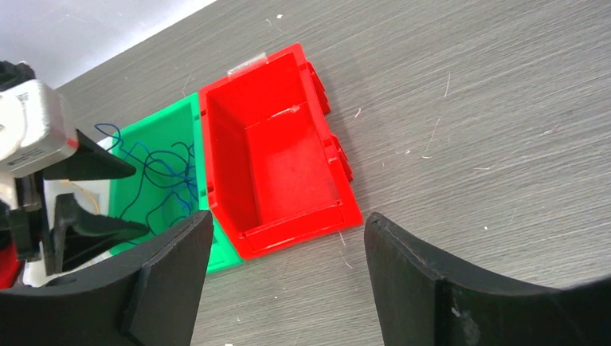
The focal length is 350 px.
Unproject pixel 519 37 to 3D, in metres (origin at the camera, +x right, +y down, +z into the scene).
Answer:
(0.209, -0.132, 0.343)

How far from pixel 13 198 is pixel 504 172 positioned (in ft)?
1.20

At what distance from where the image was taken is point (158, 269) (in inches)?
3.54

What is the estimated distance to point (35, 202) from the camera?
8.44 inches

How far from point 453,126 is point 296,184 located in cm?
16.4

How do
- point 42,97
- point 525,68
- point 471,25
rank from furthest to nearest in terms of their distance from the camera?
point 471,25, point 525,68, point 42,97

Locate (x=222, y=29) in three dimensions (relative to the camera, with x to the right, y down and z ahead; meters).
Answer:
(-0.127, -0.218, 0.522)

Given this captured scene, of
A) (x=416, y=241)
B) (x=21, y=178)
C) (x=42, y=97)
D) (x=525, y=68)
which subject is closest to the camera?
(x=416, y=241)

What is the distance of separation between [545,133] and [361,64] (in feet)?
0.64

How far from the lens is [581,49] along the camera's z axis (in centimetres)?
31.7

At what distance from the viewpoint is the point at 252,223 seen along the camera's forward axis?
34.7 cm

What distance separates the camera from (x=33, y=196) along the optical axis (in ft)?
0.70

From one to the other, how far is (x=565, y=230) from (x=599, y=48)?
17.1 centimetres

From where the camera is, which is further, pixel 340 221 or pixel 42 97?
pixel 340 221

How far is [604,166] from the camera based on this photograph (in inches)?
10.84

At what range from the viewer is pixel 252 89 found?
0.37 m

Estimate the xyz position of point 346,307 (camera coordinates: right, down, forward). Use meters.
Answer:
(0.036, 0.118, 0.303)

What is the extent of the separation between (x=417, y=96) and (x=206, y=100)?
0.22m

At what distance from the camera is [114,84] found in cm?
57.7

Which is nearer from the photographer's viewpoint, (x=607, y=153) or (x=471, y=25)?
(x=607, y=153)

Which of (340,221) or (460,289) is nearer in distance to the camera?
(460,289)

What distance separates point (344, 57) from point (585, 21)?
22.9 cm

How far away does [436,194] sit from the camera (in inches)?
12.32
